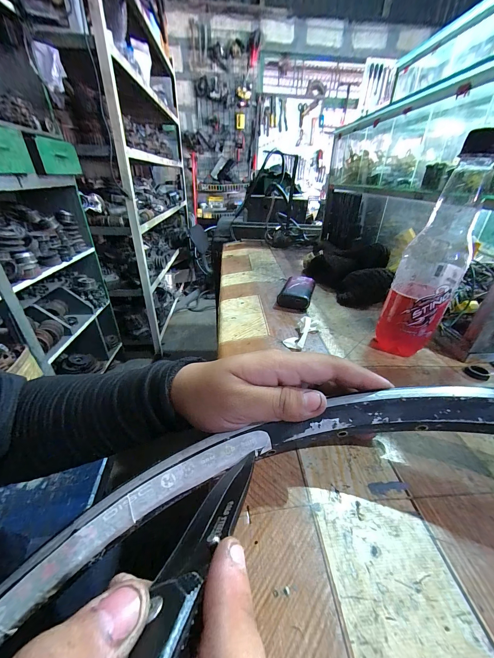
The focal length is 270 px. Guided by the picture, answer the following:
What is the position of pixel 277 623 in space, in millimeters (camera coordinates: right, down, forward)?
(13, 131, 108)

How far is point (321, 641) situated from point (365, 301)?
14.84 inches

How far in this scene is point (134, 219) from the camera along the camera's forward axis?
4.665 ft

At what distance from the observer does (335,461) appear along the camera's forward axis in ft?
0.573

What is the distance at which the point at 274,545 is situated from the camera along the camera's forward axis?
133mm

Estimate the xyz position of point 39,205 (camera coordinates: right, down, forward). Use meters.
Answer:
(-0.884, -0.520, 1.178)

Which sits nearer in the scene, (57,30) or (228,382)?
(228,382)

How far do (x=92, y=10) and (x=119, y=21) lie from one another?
0.199 metres

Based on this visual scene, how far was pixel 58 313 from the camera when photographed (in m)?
1.206

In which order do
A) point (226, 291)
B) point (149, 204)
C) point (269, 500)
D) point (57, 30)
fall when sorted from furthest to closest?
1. point (149, 204)
2. point (57, 30)
3. point (226, 291)
4. point (269, 500)

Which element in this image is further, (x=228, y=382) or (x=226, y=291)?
(x=226, y=291)

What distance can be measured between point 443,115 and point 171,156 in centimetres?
193.3

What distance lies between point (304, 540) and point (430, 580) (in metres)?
0.060

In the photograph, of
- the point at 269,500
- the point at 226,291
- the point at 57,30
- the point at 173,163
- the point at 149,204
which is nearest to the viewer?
the point at 269,500

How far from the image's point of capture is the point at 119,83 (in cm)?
147.6

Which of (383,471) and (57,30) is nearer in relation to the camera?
(383,471)

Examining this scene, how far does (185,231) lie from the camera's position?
251.4cm

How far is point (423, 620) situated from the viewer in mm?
107

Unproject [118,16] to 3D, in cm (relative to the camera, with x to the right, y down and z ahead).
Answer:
(-57.4, -138.8, 129.8)

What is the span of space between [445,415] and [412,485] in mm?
52

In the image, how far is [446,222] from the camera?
0.862 feet

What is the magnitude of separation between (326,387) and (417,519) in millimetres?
88

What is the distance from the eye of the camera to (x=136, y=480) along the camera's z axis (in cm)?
15.3
